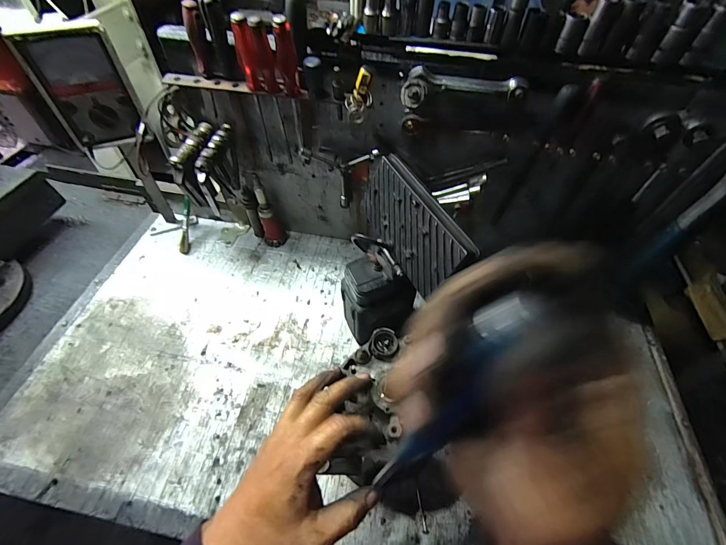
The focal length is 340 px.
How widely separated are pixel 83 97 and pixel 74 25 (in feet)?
0.330

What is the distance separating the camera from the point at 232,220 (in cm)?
82.7

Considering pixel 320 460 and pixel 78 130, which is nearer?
pixel 320 460

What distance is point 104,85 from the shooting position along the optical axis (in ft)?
1.829

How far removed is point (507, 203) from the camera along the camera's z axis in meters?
0.615

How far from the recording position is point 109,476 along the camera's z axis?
508 millimetres

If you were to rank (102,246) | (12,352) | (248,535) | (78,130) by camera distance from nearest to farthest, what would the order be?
(248,535) → (78,130) → (12,352) → (102,246)

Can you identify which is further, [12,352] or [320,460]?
[12,352]

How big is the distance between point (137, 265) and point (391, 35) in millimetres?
677

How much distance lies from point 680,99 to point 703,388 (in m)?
1.333

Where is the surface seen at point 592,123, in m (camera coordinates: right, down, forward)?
(0.326, -0.212, 0.488)

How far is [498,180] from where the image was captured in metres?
0.583

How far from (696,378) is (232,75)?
70.54 inches

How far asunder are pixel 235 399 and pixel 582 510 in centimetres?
57.2

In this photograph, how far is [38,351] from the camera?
24.58 inches

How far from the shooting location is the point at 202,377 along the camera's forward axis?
599 millimetres

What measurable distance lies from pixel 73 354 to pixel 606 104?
3.124 ft

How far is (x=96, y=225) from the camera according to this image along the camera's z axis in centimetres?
87.2

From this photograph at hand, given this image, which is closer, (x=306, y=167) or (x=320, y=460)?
(x=320, y=460)

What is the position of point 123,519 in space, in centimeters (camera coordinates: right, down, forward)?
(-33.5, 34.4, 47.8)

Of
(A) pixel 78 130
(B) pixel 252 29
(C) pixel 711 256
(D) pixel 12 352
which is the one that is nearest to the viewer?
(B) pixel 252 29

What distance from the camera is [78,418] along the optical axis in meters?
0.554

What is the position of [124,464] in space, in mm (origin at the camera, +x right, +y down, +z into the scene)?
(-361, 290, 518)
